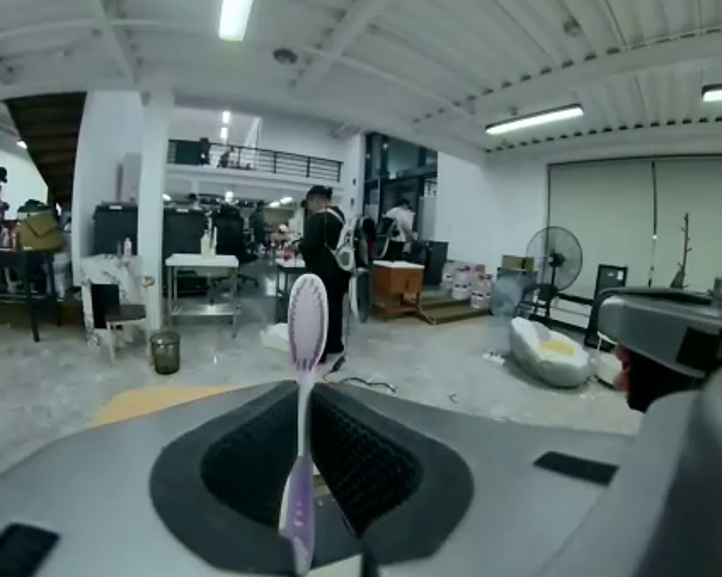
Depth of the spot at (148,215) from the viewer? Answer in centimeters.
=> 192.8 cm
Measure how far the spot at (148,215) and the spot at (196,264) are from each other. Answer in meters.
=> 0.750 m
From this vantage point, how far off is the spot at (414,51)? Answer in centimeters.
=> 185.9 cm
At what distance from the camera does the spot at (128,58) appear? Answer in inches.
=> 46.1 in
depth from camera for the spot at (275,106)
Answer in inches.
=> 99.4 in
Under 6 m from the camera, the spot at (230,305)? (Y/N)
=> Y
